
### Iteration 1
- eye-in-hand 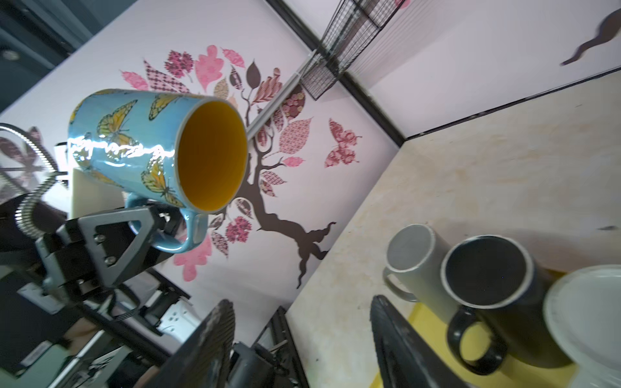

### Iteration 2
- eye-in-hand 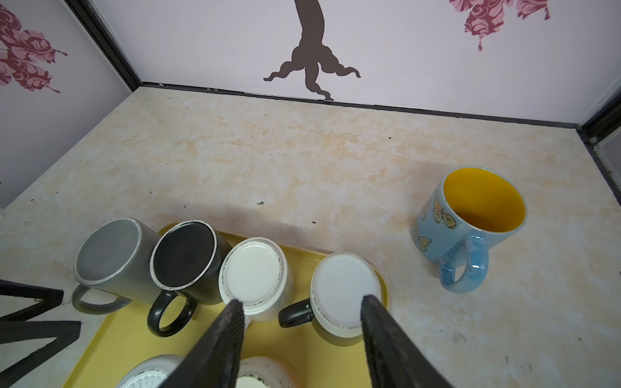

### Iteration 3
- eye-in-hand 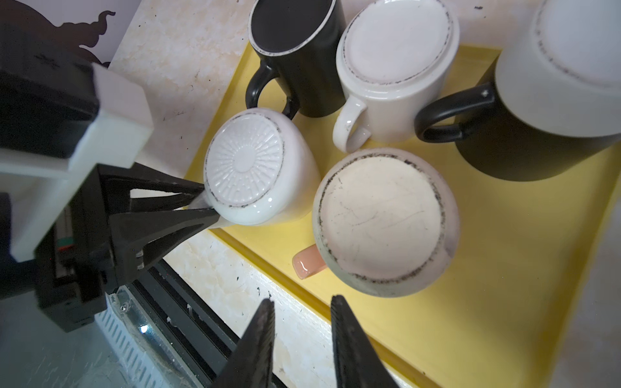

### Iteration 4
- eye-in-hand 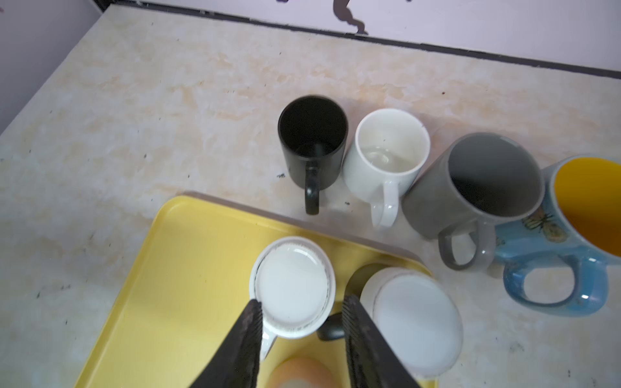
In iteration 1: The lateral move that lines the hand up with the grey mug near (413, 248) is 151 mm right.
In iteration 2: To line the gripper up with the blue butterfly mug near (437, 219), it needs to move 168 mm right.
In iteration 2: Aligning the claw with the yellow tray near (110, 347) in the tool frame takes 256 mm left and 230 mm down.
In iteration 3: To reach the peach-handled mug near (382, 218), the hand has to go right.
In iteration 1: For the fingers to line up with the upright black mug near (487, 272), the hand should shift 186 mm right.
